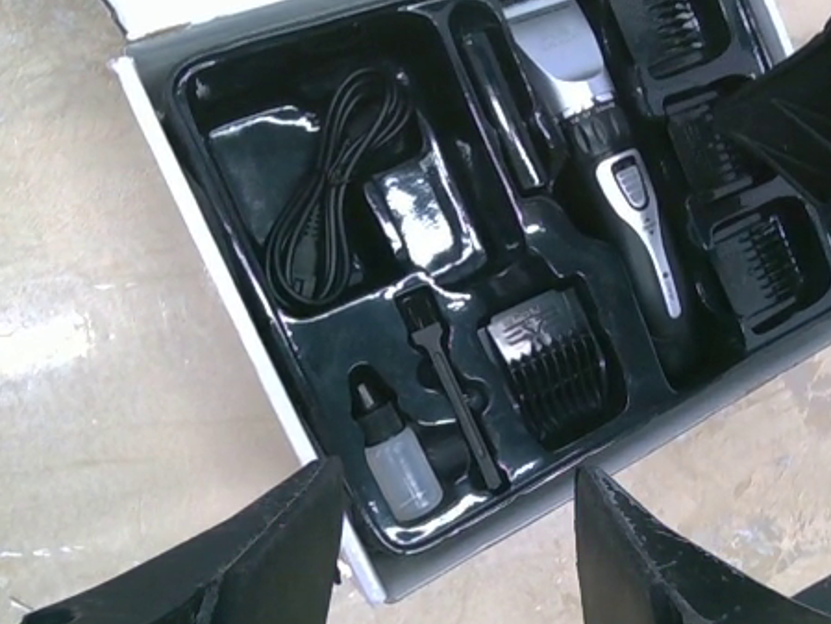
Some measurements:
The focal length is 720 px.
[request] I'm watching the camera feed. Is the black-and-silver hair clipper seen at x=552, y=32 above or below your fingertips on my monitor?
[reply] Above.
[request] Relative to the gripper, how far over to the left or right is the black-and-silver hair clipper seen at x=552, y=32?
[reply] Right by 3.4 cm.
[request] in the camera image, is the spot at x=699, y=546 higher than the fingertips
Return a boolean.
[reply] False.
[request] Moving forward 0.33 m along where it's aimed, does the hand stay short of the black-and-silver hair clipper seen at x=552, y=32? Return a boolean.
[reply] False
